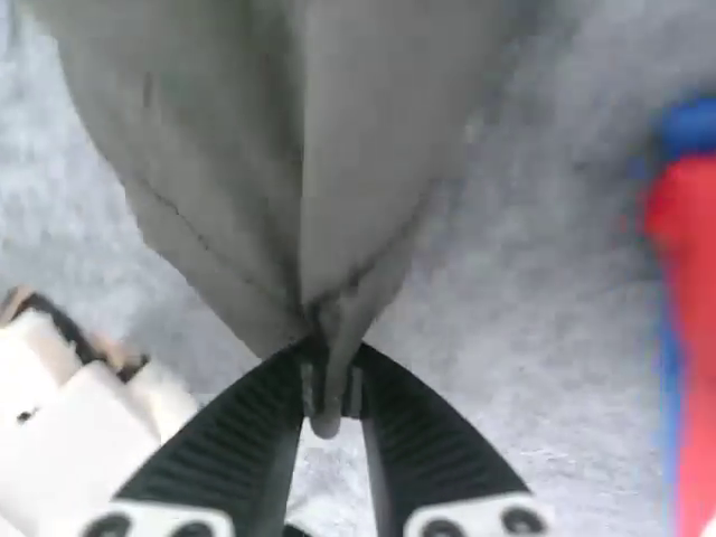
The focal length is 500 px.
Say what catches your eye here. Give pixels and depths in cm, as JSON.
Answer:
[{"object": "grey counter", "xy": [537, 223], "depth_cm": 12.8}, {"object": "dark shirt", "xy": [281, 145], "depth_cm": 12.6}]

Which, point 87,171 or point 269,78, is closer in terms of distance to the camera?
point 269,78

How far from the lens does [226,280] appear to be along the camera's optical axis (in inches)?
6.08

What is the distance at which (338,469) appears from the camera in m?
0.208

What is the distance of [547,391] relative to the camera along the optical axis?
0.156 m

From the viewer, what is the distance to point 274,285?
0.493 feet

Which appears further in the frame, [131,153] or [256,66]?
[131,153]

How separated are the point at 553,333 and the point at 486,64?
77 millimetres

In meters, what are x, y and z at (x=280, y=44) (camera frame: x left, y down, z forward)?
(0.019, -0.049, 0.111)

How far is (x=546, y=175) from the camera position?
0.121m

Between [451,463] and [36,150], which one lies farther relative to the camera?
[36,150]

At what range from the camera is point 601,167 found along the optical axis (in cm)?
11.7

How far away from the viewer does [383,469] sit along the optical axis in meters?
0.091

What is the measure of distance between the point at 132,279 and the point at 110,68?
0.076 metres

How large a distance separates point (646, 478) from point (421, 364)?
8.2 cm

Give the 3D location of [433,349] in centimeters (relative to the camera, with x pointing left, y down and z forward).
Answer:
(-2.0, 2.5, 15.9)

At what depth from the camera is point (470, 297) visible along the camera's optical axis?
14.5cm

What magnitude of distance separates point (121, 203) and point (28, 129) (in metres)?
0.035
